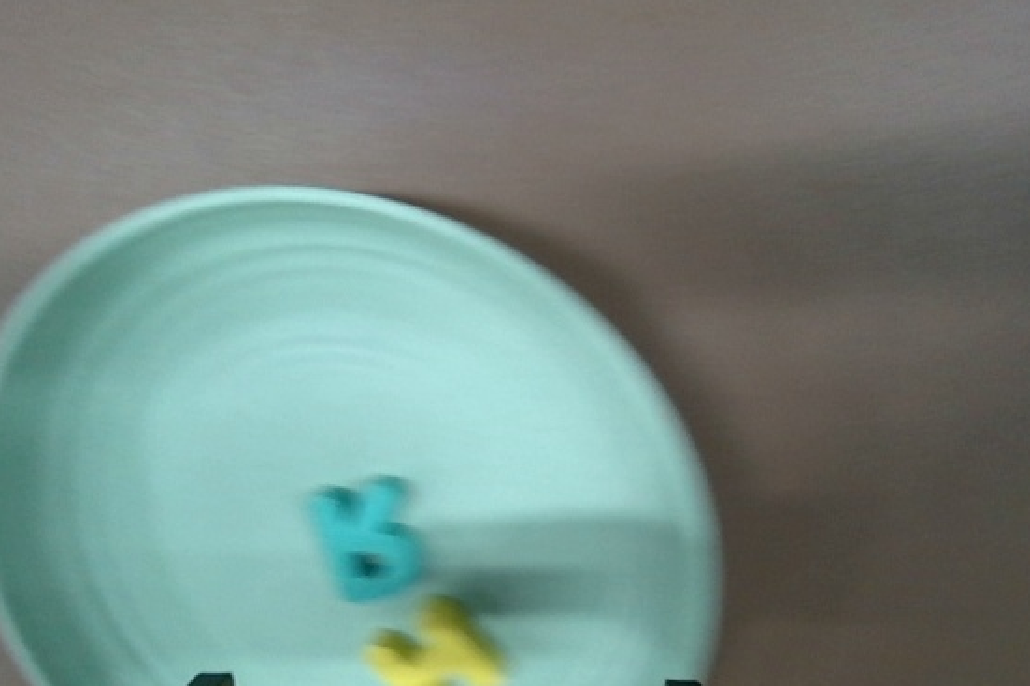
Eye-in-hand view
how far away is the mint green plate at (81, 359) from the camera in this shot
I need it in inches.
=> roughly 8 inches
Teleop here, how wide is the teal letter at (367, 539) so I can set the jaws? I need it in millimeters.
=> roughly 25 millimeters
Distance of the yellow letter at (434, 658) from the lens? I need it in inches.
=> roughly 8 inches
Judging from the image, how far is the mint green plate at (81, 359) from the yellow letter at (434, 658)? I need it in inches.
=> roughly 5 inches
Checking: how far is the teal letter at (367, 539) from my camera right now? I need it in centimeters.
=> roughly 20 centimeters
